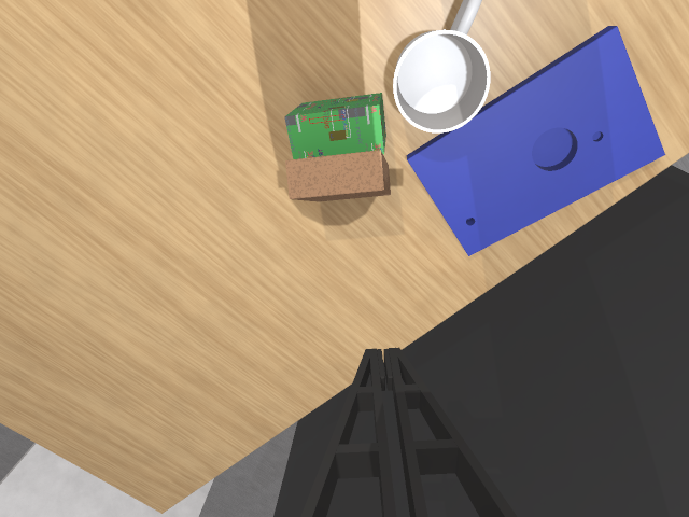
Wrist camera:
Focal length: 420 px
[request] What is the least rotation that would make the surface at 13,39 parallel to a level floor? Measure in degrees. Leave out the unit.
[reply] 0
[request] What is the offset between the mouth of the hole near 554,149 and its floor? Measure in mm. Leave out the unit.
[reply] 15
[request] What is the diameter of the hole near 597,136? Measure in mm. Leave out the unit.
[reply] 10
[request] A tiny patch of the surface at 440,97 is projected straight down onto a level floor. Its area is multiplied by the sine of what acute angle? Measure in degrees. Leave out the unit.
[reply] 90
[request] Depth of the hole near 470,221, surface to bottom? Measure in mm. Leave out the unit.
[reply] 17
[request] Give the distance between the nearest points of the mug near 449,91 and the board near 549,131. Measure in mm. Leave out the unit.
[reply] 14
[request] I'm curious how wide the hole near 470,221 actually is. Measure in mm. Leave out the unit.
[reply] 10
